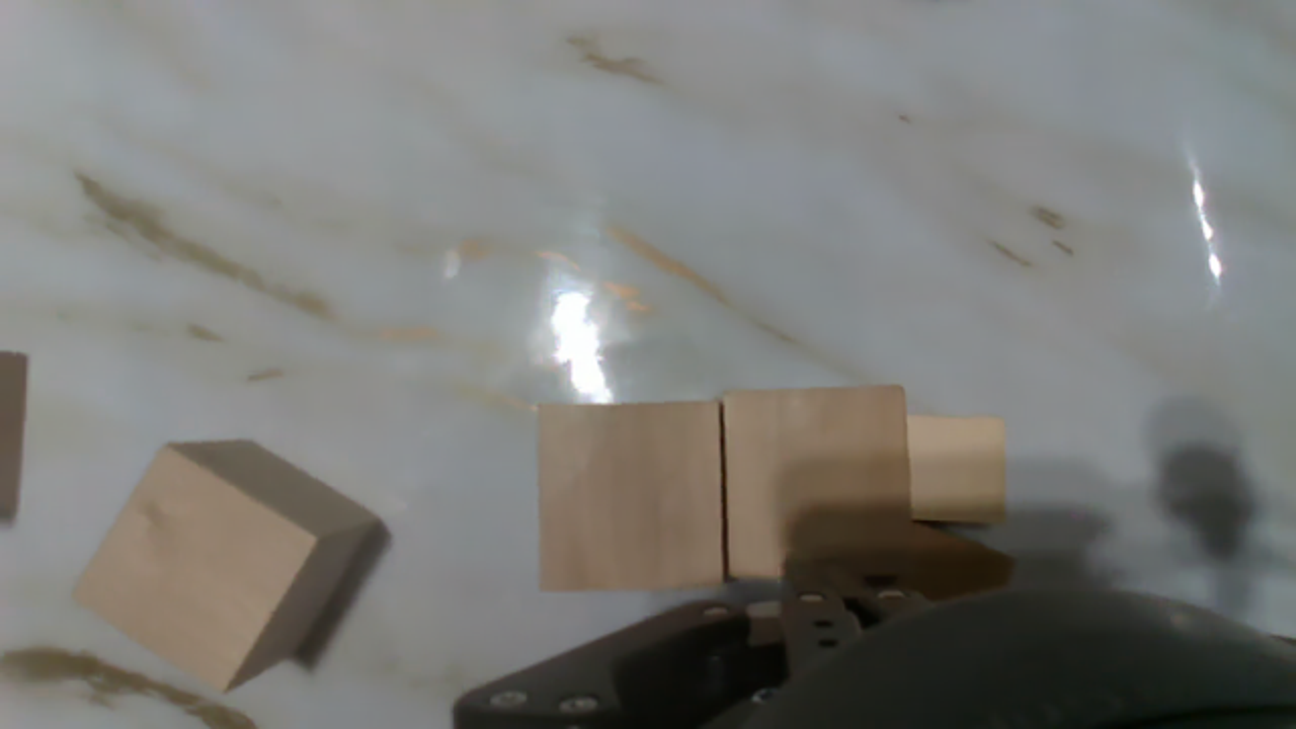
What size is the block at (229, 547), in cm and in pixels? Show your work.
True size ≈ 6.1 cm
Endpoints: (162, 655), (283, 463)
Size in the image = √((283 − 162)² + (655 − 463)²) = 227 px
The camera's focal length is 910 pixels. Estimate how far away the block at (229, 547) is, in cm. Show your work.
Distance from the camera = focal length × true size ÷ size in the image = 910 × 6.1 ÷ 227 = 24.5 cm
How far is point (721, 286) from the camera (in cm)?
29.4
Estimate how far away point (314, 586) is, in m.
0.263
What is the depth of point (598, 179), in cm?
29.6
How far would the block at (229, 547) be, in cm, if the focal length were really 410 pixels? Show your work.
Distance from the camera = focal length × true size ÷ size in the image = 410 × 6.1 ÷ 227 = 11.0 cm
